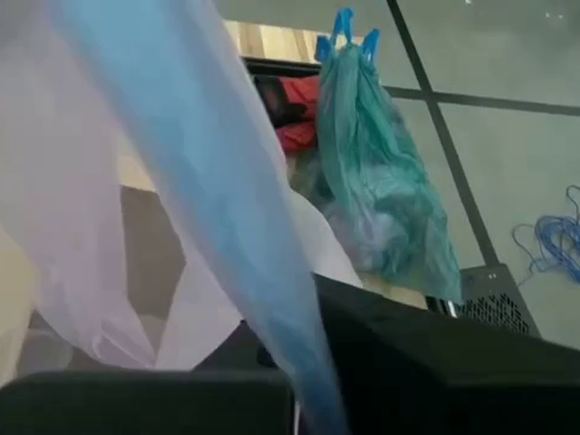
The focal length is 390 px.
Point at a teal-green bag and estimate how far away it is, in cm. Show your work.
Pixel: (377, 181)
Endpoints: (318, 38), (411, 288)
Span in pixels = sqrt((411 - 318)^2 + (288 - 38)^2) = 267 px
True span: about 36.5 cm
Depth = focal length * true span / span in pixels = 390 * 36.5 / 267 = 53.3 cm
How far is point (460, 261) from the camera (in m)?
1.595
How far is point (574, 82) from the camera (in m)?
2.401
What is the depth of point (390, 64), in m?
2.056
